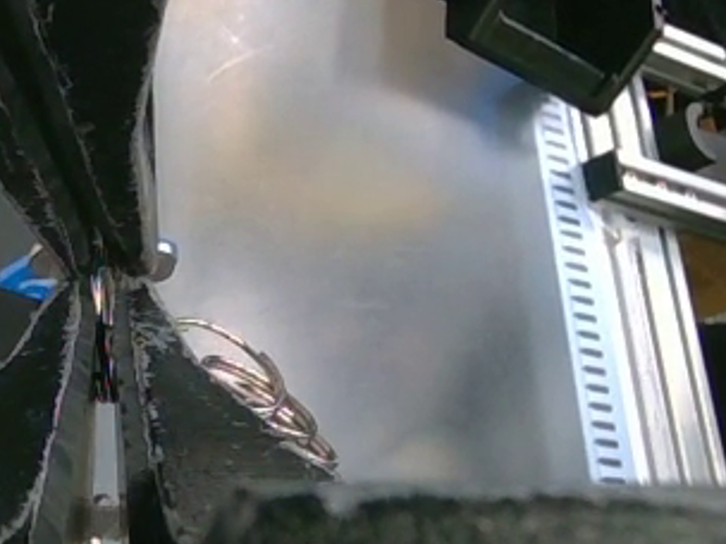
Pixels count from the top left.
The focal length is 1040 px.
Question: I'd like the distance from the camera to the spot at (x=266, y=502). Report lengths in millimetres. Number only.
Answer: 34

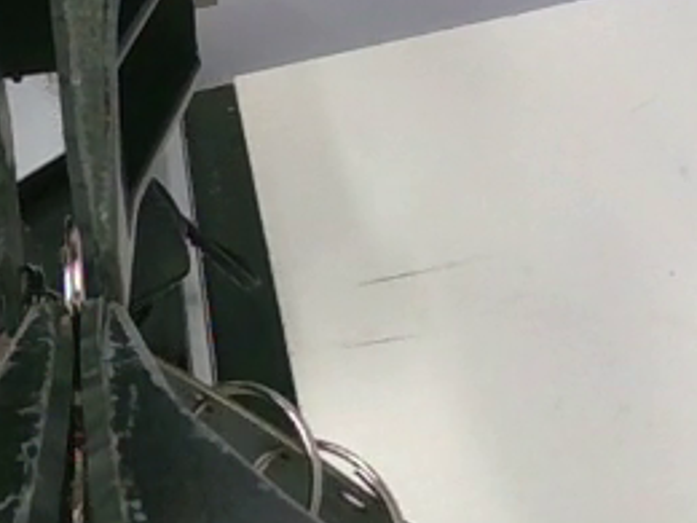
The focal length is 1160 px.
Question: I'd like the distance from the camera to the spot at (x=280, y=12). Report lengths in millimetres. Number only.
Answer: 786

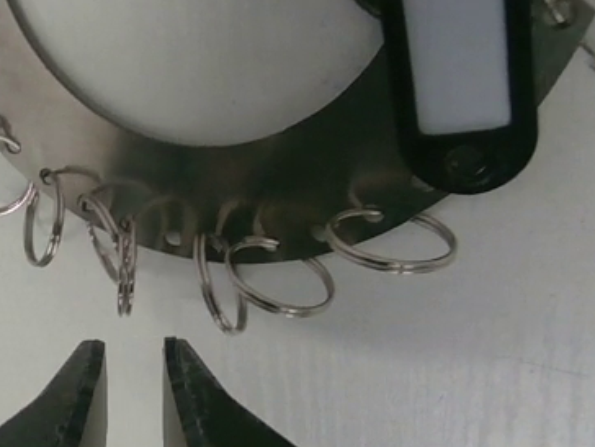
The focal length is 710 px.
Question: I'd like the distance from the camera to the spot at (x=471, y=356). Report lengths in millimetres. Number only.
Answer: 151

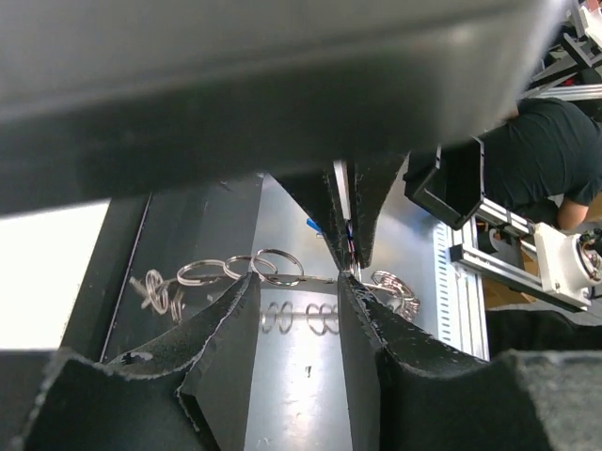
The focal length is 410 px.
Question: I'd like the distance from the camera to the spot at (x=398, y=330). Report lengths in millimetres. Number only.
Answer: 88

